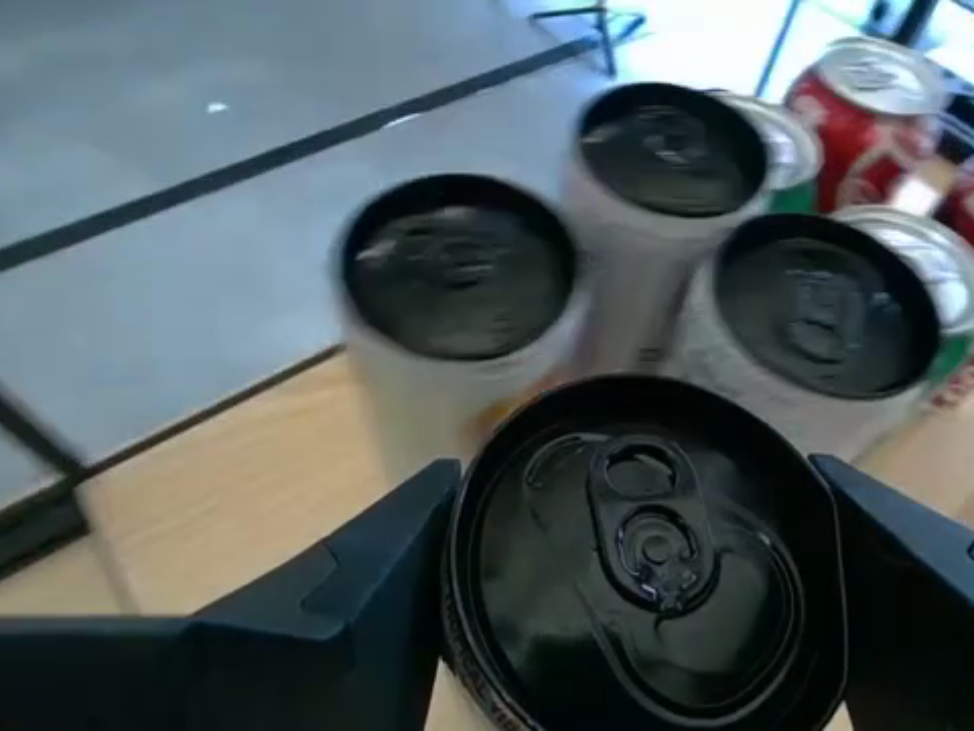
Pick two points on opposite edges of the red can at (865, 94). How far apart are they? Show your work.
Actual size ≈ 6.6 cm
Edge pixels: (848, 40), (894, 185)
Size in the image = sqrt((894 - 848)^2 + (185 - 40)^2) = 152 px
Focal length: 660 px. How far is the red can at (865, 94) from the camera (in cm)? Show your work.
Depth = focal length * actual size / size in the image = 660 * 6.6 / 152 = 28.7 cm
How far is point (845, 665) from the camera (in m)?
0.078
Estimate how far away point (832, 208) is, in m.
0.285
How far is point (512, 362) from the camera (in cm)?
14.1
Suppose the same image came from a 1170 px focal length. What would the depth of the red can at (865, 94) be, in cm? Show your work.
Depth = focal length * actual size / size in the image = 1170 * 6.6 / 152 = 50.8 cm
